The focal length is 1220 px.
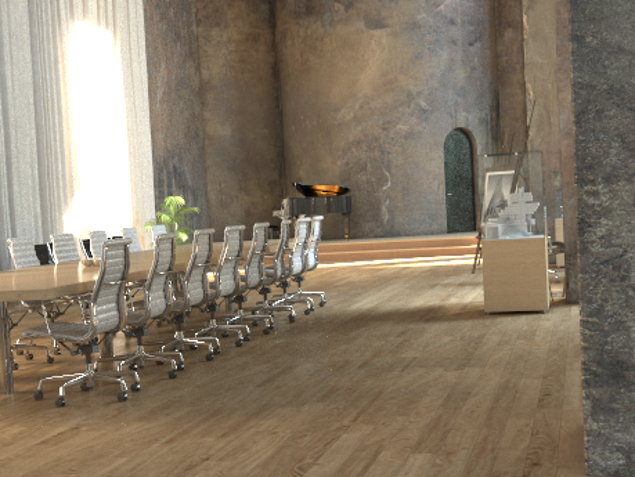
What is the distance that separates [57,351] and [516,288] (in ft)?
14.5

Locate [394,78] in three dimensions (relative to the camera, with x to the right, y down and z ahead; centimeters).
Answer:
(163, -342, 2637)

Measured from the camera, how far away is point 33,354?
10421 millimetres

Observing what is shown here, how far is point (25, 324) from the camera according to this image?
13493mm

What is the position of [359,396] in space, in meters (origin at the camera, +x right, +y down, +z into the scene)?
(0.25, 0.95, 7.34)

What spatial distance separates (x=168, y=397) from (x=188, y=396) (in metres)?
0.13

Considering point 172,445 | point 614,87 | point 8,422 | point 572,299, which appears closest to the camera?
point 614,87

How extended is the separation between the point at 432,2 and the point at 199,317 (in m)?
15.0

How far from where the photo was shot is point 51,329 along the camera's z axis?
25.2 ft

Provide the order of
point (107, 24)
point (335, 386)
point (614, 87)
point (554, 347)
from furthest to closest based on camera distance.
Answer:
point (107, 24) > point (554, 347) > point (335, 386) > point (614, 87)

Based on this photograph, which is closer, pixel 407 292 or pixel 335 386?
pixel 335 386

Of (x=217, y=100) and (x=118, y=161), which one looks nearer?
(x=118, y=161)

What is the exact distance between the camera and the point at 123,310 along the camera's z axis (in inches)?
313

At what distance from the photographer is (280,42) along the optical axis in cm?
2824

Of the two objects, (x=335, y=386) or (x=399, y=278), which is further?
(x=399, y=278)

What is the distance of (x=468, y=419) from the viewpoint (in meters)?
6.40

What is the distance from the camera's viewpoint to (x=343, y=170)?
87.8 ft

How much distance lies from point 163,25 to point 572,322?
16.2m

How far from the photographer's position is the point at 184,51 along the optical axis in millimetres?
26443

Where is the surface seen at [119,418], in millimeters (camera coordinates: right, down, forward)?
(-1146, 1042, 6942)

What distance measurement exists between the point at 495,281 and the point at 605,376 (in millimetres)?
6836

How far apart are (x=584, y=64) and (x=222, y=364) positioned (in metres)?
4.83

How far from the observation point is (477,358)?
28.7 ft
